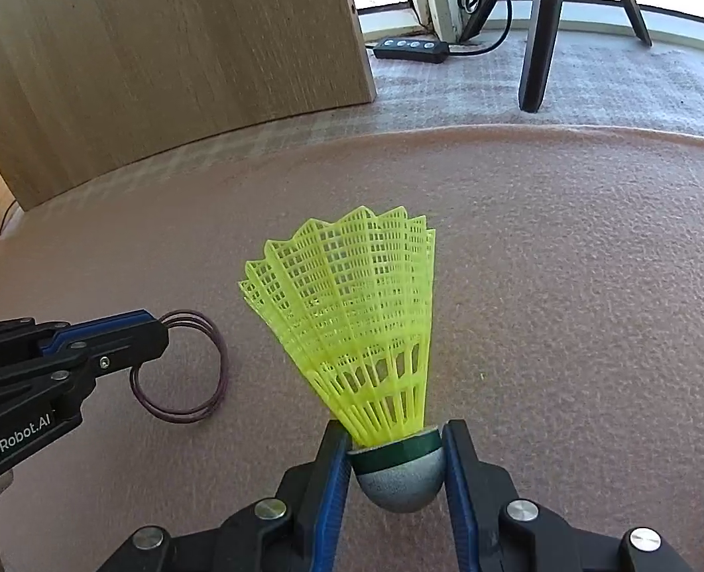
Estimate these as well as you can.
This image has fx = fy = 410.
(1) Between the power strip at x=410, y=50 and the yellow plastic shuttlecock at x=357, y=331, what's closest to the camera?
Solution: yellow plastic shuttlecock
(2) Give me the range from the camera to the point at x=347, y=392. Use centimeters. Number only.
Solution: 10.3
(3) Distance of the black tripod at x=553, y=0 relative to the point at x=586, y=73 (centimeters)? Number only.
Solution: 8.1
